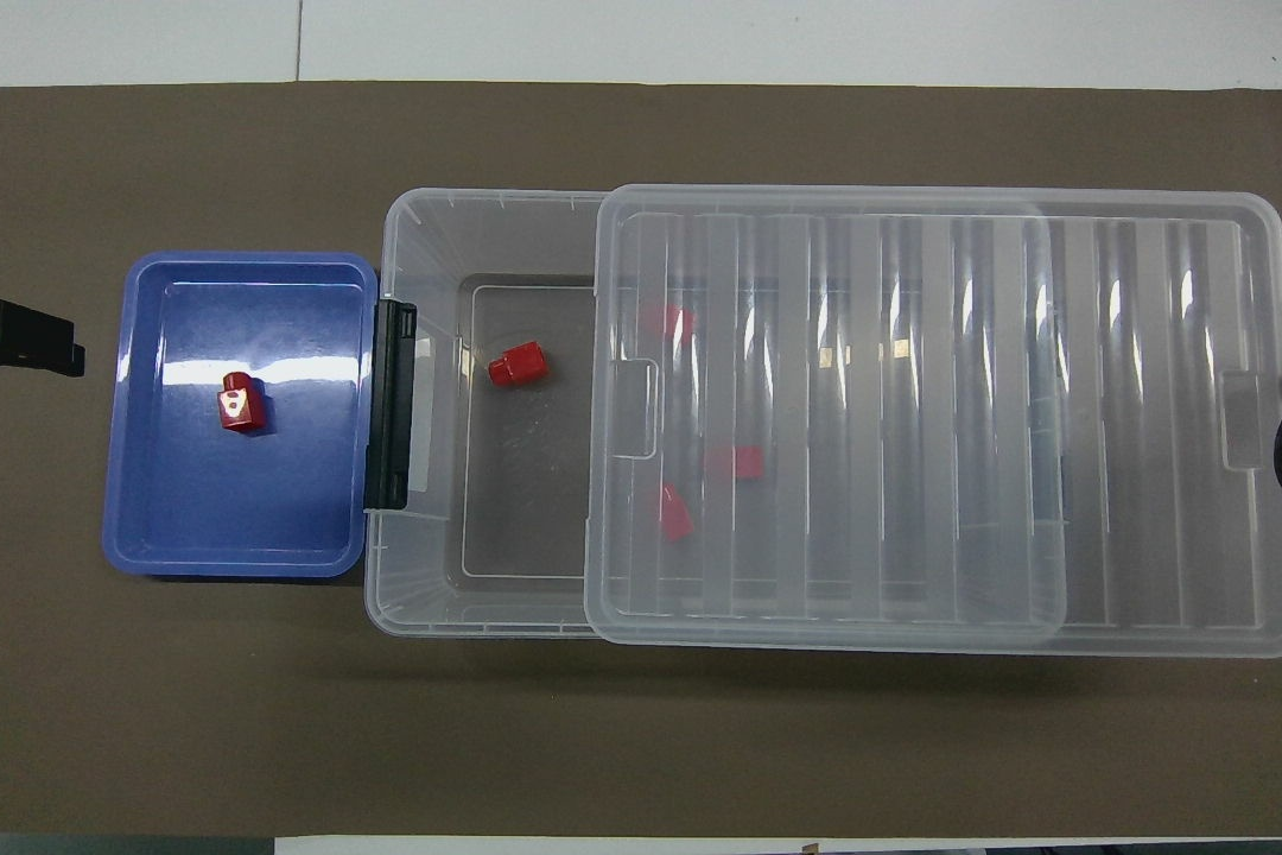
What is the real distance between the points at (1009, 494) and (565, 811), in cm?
52.2
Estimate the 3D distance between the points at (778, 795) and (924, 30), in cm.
83.9
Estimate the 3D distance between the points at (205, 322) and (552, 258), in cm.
37.7
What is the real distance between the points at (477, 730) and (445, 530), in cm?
20.4
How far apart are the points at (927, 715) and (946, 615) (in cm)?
21.6
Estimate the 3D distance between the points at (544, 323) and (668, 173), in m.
0.213
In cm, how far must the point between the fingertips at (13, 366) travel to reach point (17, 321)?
11.2
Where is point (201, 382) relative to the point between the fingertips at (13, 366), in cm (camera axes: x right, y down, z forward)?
-2.7, -0.5, 29.2
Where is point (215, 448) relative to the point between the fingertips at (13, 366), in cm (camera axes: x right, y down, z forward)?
-1.0, 6.4, 28.7
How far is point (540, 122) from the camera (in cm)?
89.3
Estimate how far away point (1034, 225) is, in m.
0.700
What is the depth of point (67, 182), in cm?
88.9
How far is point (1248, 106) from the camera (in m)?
0.892
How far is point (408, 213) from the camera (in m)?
0.704
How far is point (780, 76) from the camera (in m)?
0.905
